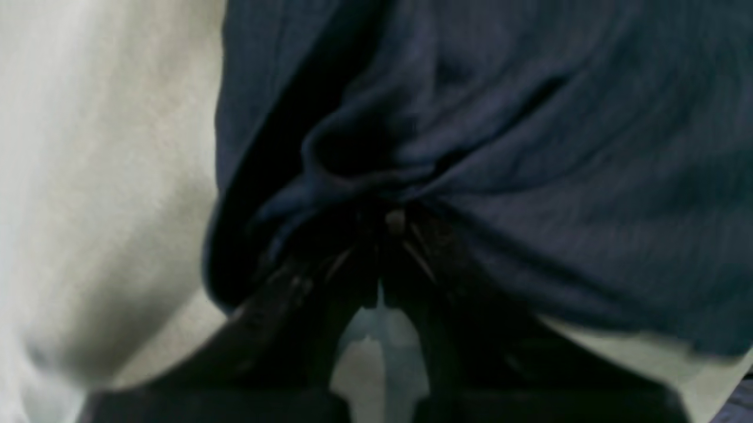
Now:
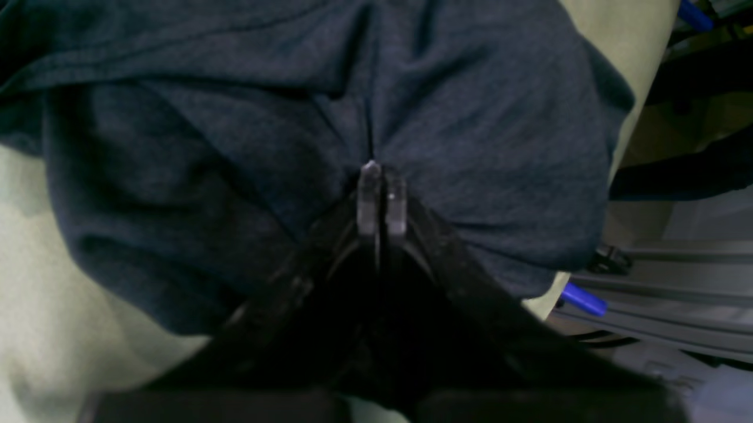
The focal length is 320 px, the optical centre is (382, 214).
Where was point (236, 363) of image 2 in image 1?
on the gripper
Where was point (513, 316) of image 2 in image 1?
on the gripper
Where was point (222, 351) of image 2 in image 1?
on the gripper
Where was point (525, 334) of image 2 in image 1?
on the gripper
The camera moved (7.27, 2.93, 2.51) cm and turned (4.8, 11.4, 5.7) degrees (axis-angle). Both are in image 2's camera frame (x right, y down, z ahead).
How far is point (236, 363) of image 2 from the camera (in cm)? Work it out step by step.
In image 1: it moves with the camera, so can't triangulate
Depth ~ 5.2 cm
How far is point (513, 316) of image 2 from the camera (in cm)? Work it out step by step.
In image 1: it moves with the camera, so can't triangulate
Depth ~ 6.0 cm
